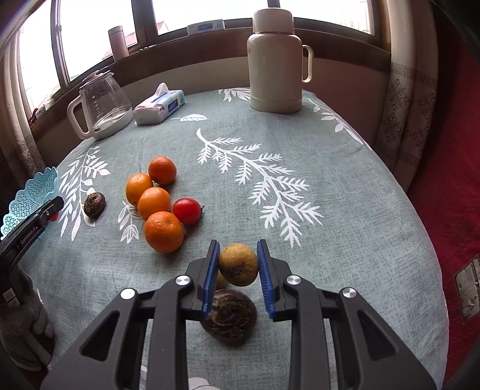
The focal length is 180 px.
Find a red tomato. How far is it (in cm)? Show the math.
Pixel: (185, 209)
Opposite edges: (178, 199), (197, 220)
Size in pixels = √((197 - 178)² + (220 - 199)²) = 28 px
Physical size ≈ 2.9 cm
Distance from the camera = focal length × physical size / size in pixels = 180 × 2.9 / 28 = 18.6 cm
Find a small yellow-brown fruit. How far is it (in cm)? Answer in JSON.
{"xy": [237, 262], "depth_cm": 10.3}
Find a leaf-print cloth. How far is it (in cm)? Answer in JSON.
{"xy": [370, 244], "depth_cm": 14.4}
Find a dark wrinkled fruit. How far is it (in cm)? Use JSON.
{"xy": [230, 321], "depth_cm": 10.3}
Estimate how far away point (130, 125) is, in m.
0.428
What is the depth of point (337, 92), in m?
0.574
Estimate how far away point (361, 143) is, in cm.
25.1
